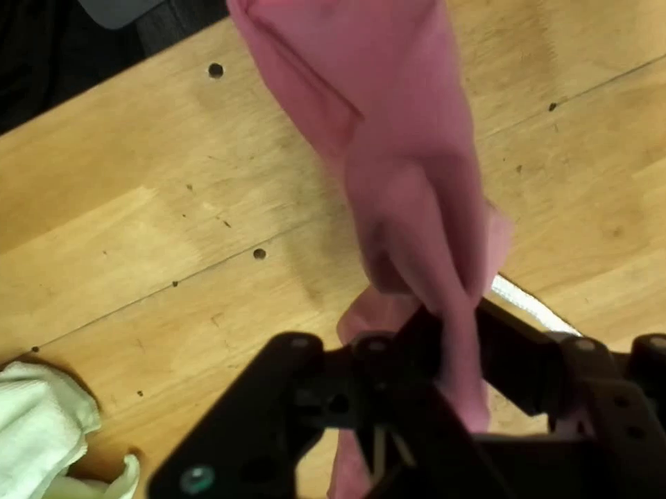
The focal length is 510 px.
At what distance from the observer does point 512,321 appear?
0.461ft

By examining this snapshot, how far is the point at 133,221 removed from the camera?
378 mm

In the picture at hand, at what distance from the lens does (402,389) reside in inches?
4.00

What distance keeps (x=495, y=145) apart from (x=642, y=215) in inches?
5.45

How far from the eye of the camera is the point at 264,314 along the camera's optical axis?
16.47 inches

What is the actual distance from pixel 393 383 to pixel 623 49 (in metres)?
0.337

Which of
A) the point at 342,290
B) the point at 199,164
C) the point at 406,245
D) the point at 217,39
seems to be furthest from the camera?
the point at 342,290

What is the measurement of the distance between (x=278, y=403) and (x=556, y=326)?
38.8 cm

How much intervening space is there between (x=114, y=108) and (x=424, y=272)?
27.6cm

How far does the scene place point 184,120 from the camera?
34.6 centimetres

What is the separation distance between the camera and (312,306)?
41.6 centimetres

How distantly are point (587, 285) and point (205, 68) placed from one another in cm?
34.0

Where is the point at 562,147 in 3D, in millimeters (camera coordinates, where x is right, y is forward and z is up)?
(167, 363, 75)

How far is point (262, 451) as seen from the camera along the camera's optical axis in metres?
0.090

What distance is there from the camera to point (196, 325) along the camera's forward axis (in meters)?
0.421

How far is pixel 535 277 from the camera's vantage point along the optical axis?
0.411 meters

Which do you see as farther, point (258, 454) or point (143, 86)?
point (143, 86)

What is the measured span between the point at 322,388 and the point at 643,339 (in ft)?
0.259

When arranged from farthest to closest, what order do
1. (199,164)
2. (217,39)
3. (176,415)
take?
(176,415) > (199,164) > (217,39)

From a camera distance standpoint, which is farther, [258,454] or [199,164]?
[199,164]

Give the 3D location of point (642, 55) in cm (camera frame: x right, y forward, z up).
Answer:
(21.0, 33.6, 13.2)

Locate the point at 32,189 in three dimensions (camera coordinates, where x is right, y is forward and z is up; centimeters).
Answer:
(-20.7, 36.5, 4.1)

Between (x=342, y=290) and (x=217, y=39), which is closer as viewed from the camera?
(x=217, y=39)
